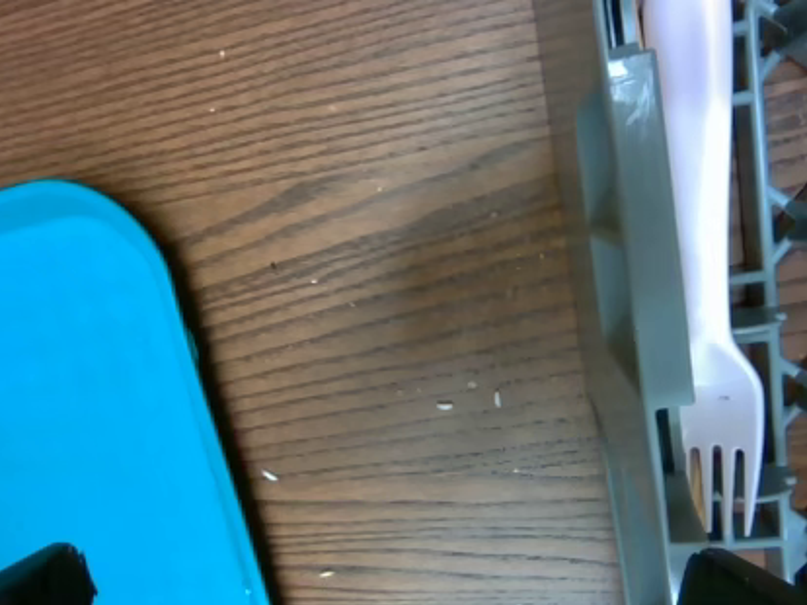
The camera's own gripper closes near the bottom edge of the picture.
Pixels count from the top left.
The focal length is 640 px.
What two moves in the plane normal to the approach direction would put the TCP in line with the white fork? (in cm) Answer: 8.5 cm right / 4.1 cm up
Forward distance along the approach axis, fingertips to the white fork? (in cm) Answer: 10.3 cm
